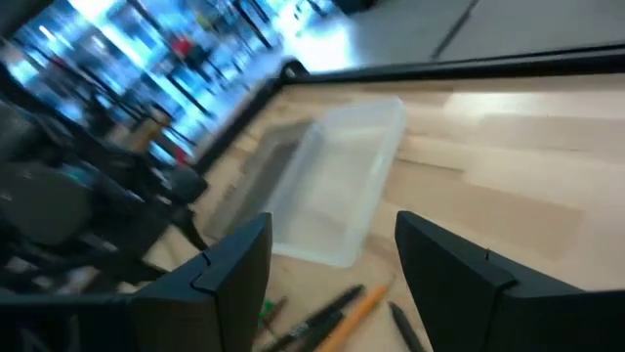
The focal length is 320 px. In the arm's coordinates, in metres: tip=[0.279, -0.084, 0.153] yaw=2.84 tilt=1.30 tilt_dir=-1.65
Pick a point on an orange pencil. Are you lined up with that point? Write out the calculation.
Orange pencil: pixel (346, 327)
Spot straight below the gripper: below the picture
Error right in the picture ~ -0.097 m
Error up in the picture ~ 0.049 m
Picture right, in the arm's axes = (cos(yaw), sin(yaw)) = (cos(2.84), sin(2.84)) = (-0.955, 0.297)
Picture up, in the arm's axes = (-sin(yaw), cos(yaw)) = (-0.297, -0.955)
Move = error right * picture right + error up * picture up = -0.097 * (-0.955, 0.297) + 0.049 * (-0.297, -0.955) = (0.078, -0.076) m
New position = tip + move = (0.279, -0.084) + (0.078, -0.076) = (0.357, -0.160) m
Distance to move = sqrt(0.078**2 + (-0.076)**2) = 0.109 m
Lined up (within 0.02 m)? 0.109 >= 0.02, so no
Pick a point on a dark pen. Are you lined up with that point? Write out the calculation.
Dark pen: pixel (408, 330)
Spot straight below the gripper: below the picture
Error right in the picture ~ -0.046 m
Error up in the picture ~ 0.035 m
Picture right, in the arm's axes = (cos(yaw), sin(yaw)) = (cos(2.84), sin(2.84)) = (-0.955, 0.297)
Picture up, in the arm's axes = (-sin(yaw), cos(yaw)) = (-0.297, -0.955)
Move = error right * picture right + error up * picture up = -0.046 * (-0.955, 0.297) + 0.035 * (-0.297, -0.955) = (0.034, -0.047) m
New position = tip + move = (0.279, -0.084) + (0.034, -0.047) = (0.313, -0.131) m
Distance to move = sqrt(0.034**2 + (-0.047)**2) = 0.058 m
Lined up (within 0.02 m)? 0.058 >= 0.02, so no
